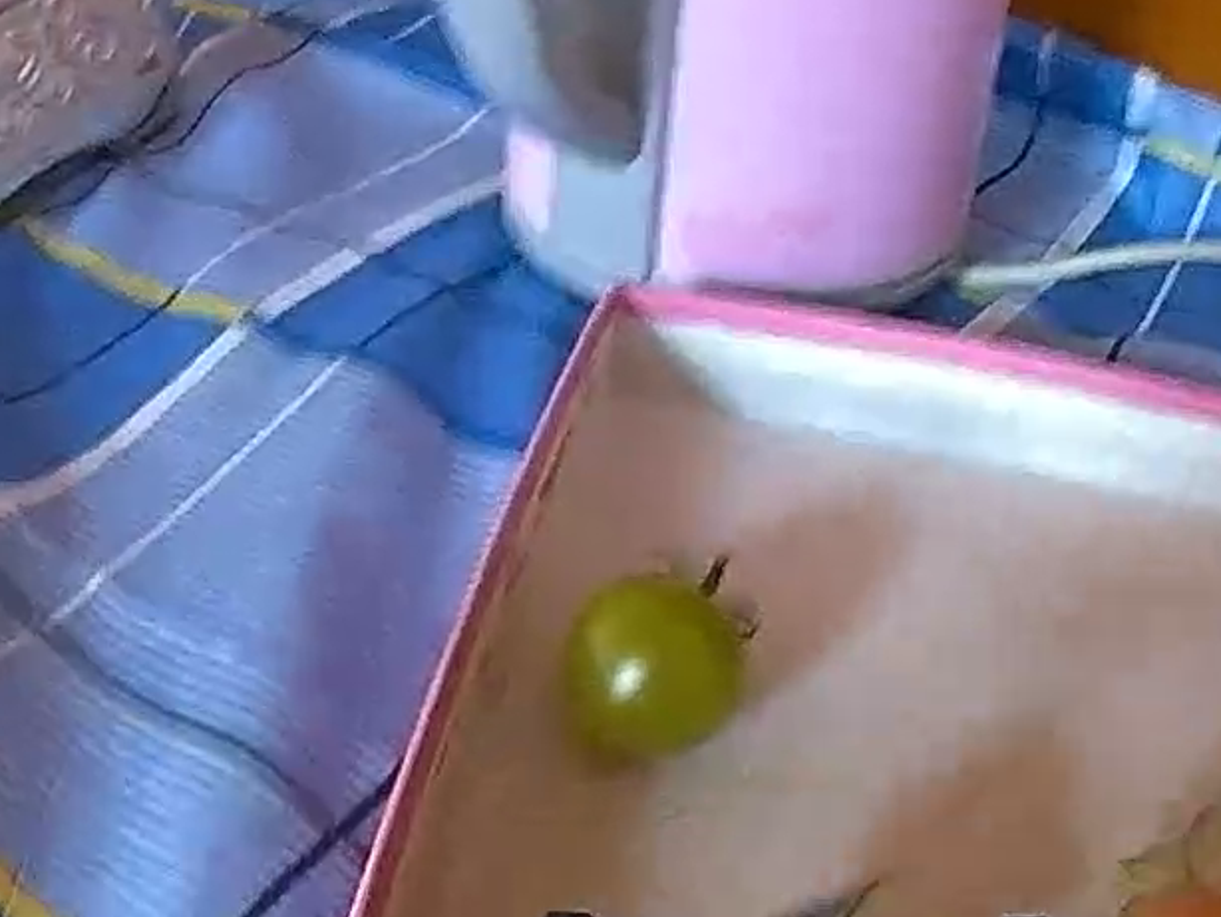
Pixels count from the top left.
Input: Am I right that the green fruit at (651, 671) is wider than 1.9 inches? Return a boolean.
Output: false
